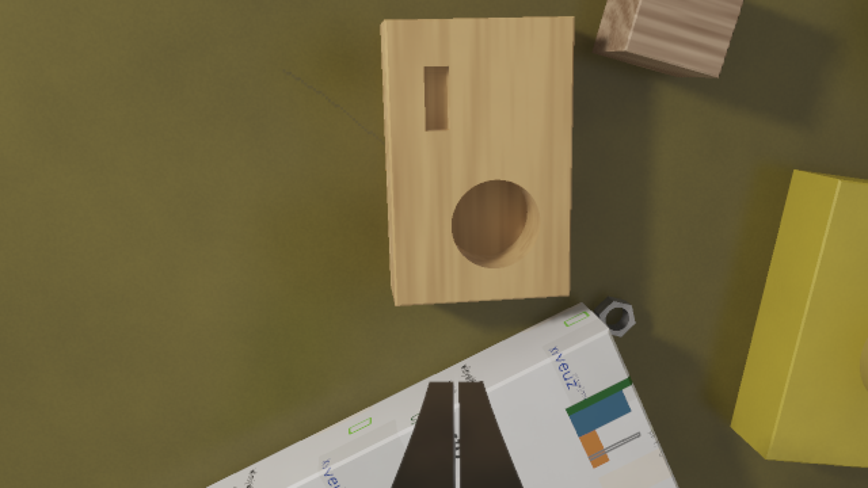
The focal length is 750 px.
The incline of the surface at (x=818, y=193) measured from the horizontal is 90°.
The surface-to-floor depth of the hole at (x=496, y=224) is 1.4 cm.
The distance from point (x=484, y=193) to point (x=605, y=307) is 4.8 cm.
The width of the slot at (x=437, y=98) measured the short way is 0.6 cm.
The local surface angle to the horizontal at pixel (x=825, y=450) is 0°.
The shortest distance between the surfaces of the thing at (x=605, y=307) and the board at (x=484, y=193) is 1.7 cm.
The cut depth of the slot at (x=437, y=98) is 0.4 cm.
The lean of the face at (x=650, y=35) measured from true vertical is 90°.
